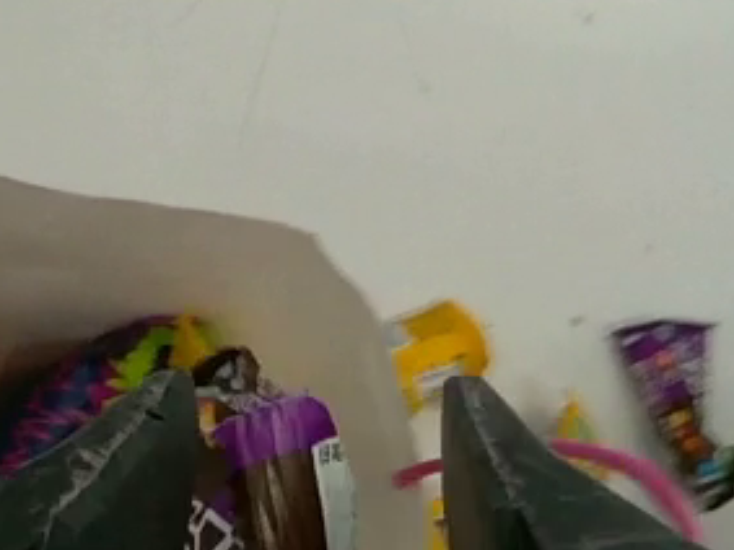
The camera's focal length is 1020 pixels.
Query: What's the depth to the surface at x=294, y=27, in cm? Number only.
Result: 58.5
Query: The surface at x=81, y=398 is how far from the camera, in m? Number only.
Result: 0.305
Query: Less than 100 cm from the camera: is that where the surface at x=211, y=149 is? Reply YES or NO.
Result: YES
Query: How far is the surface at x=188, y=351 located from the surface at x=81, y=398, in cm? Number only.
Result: 3.5
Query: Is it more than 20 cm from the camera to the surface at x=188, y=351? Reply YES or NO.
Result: YES
